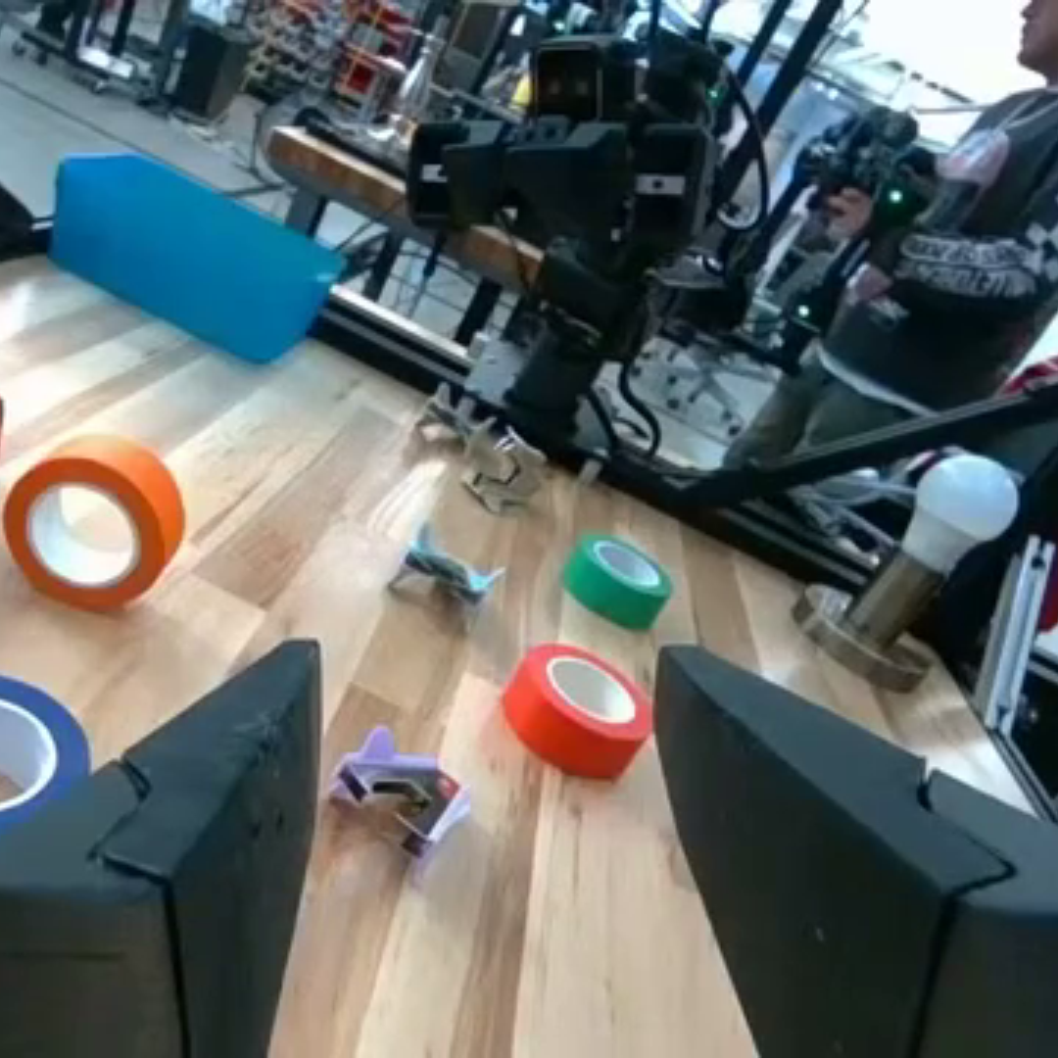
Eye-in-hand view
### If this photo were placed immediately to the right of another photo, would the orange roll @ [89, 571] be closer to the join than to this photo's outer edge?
Yes

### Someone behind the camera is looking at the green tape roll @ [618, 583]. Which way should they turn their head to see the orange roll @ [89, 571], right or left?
Left

